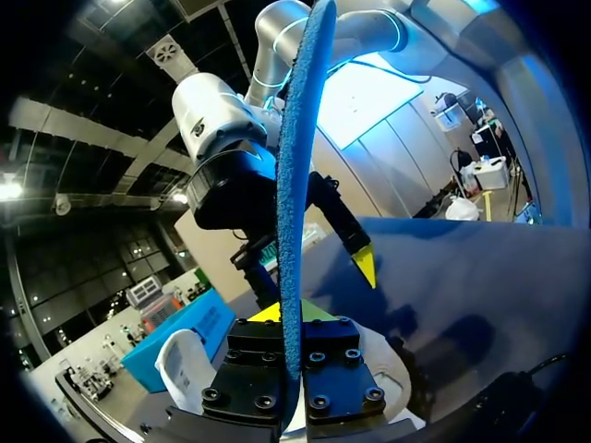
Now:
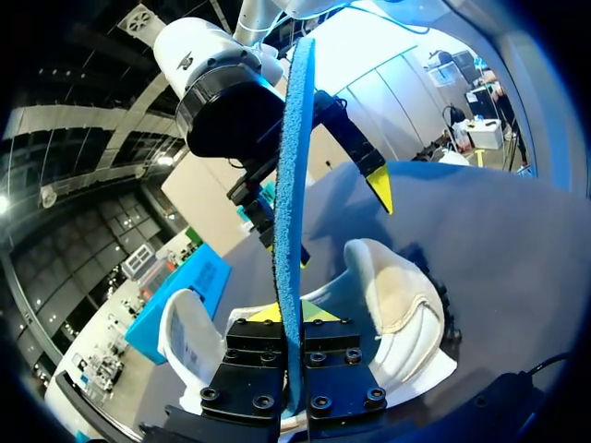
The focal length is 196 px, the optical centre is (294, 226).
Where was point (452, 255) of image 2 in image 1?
[439, 316]
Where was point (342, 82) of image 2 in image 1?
[353, 134]
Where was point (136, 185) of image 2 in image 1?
[150, 216]
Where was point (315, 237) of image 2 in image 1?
[317, 295]
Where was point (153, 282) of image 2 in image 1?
[156, 316]
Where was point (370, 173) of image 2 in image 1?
[355, 251]
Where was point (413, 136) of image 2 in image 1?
[422, 184]
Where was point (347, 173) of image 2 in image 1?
hidden
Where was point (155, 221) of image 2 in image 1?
[165, 255]
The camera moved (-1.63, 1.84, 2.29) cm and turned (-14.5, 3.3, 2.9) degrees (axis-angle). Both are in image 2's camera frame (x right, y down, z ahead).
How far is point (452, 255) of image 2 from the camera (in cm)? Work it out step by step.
Match in image 1: (439, 316)
Lens distortion: too large to triangulate
Depth by eye ≈ 16.0 cm
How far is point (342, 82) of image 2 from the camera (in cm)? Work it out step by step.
Match in image 1: (353, 134)
Lens distortion: too large to triangulate
Depth by eye ≈ 137.0 cm
